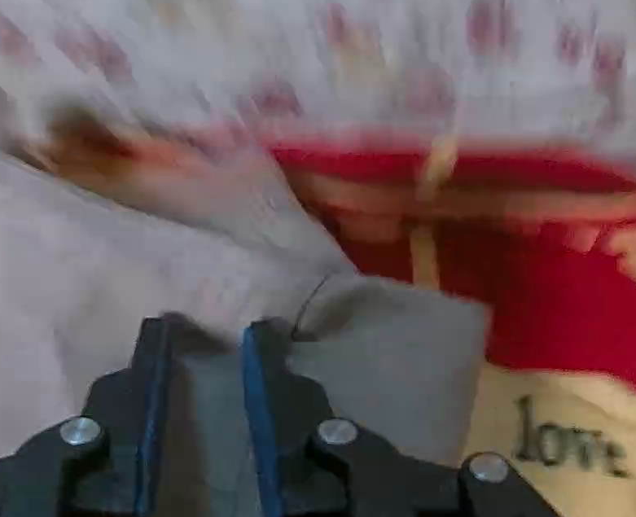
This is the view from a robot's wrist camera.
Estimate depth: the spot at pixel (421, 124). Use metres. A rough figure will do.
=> 0.24 m.
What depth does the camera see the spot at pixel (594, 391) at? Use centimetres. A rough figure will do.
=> 18 cm.
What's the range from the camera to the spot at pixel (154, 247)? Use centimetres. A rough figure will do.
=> 15 cm.
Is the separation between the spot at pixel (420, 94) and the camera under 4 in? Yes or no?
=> No.
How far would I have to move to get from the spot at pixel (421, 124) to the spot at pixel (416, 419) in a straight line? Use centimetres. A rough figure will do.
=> 16 cm.
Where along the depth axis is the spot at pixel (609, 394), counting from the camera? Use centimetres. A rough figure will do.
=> 18 cm.
